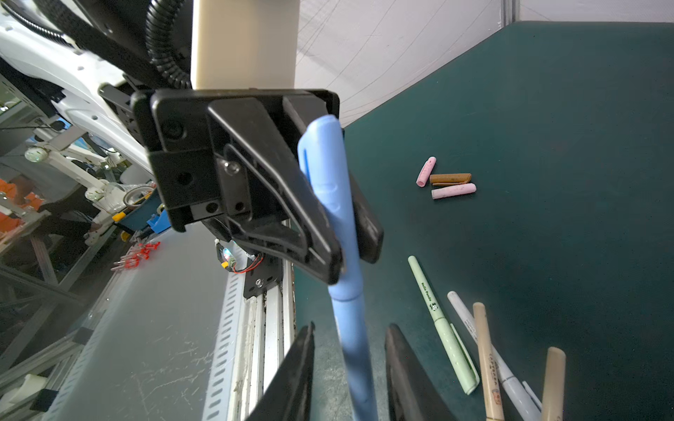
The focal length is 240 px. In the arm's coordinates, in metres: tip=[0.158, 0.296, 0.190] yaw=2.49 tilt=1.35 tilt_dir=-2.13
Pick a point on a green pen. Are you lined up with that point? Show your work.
Green pen: pixel (462, 363)
Spot straight below the gripper: (346, 338)
Offset right in the picture ≈ 0.040 m
Offset up in the picture ≈ 0.033 m (as if seen from straight overhead; perspective puts the point's pixel below the landing spot)
Picture right, in the arm's axes = (cos(yaw), sin(yaw)) = (cos(2.49), sin(2.49)) = (-0.795, 0.606)
Picture up, in the arm's axes = (-sin(yaw), cos(yaw)) = (-0.606, -0.795)
Move = offset right · picture right + offset up · picture up = 0.040 · (-0.795, 0.606) + 0.033 · (-0.606, -0.795) = (-0.052, -0.002) m
Goal = tip + move = (0.158, 0.296) + (-0.052, -0.002) = (0.106, 0.294) m
Distance to move = √((-0.052)² + (-0.002)²) = 0.052 m
Lined up (within 0.02 m)? 0.052 ≥ 0.02, so no
